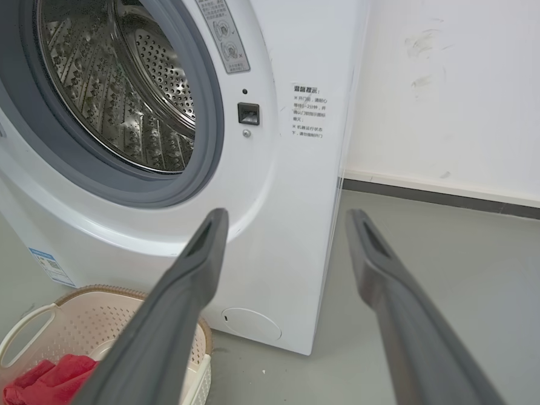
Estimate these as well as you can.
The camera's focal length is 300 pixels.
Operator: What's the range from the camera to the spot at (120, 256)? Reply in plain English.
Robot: Estimated at 53.4 cm.
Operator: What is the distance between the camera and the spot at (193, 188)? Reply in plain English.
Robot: Close to 40.1 cm.
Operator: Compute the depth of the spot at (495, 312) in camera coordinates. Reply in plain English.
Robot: Maybe 64.1 cm.
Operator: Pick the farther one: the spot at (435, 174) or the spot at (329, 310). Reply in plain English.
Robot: The spot at (435, 174) is further.
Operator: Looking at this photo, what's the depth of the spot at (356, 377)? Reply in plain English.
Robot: The depth is 55.3 cm.
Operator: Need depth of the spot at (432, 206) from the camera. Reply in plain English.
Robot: The camera is 94.5 cm from the spot at (432, 206).
